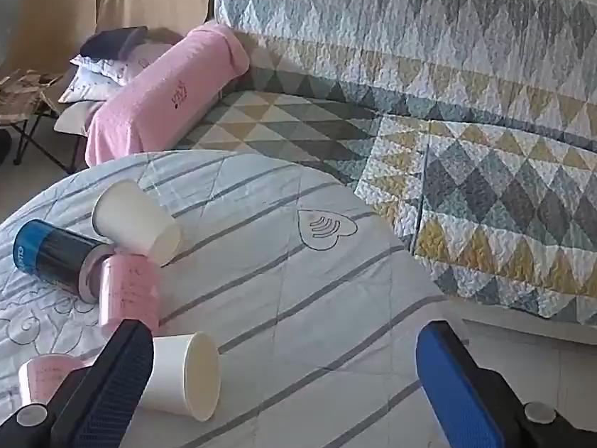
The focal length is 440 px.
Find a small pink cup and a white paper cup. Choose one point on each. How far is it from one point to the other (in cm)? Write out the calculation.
Small pink cup: pixel (130, 278), depth: about 37.1 cm
White paper cup: pixel (126, 217), depth: about 43.4 cm
Difference in the image plane: about 6.0 cm
Depth difference = 43.4 - 37.1 = 6.3 cm
Straight-line distance = sqrt(difference in the image plane^2 + depth difference^2) = sqrt(6.0^2 + 6.3^2) = 8.7 cm
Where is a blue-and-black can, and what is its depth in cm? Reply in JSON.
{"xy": [55, 255], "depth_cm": 39.6}
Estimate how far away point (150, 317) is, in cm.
36.6
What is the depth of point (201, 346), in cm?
32.6
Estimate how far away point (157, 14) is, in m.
1.517
